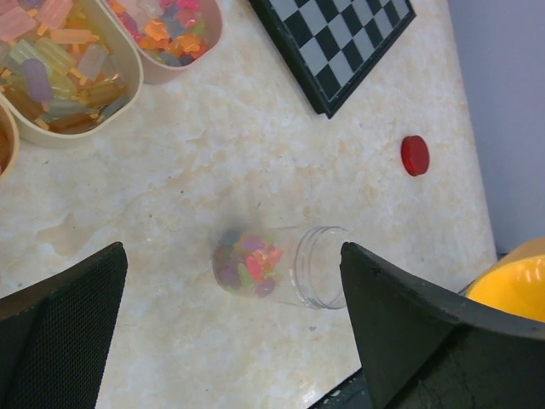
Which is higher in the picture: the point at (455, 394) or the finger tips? the finger tips
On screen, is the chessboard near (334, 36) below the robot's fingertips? no
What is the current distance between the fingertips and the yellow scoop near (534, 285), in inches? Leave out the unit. 8.2
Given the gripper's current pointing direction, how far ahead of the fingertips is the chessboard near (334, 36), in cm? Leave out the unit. 37.7
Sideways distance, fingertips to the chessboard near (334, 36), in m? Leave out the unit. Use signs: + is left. -0.126
